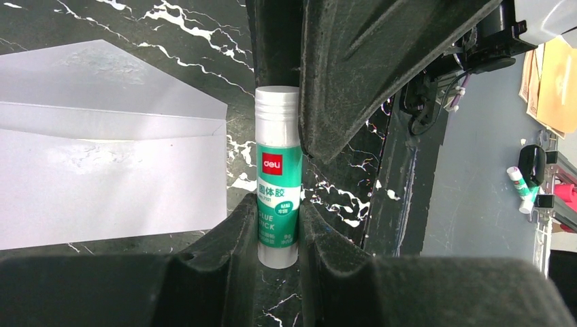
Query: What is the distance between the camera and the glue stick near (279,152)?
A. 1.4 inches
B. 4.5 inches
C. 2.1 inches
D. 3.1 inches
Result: B
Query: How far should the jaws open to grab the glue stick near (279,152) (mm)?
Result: 18 millimeters
